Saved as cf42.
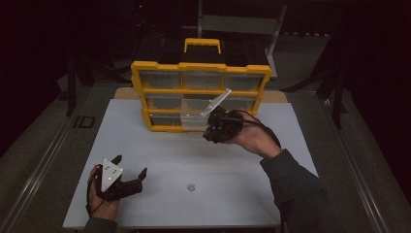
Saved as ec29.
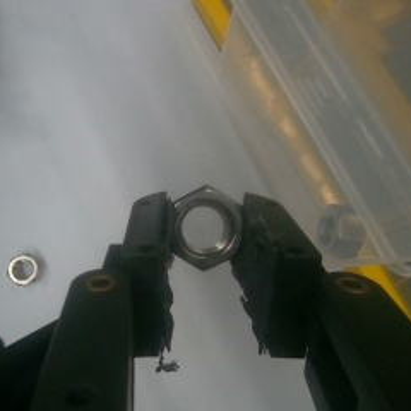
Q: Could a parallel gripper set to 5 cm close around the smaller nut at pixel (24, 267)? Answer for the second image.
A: yes
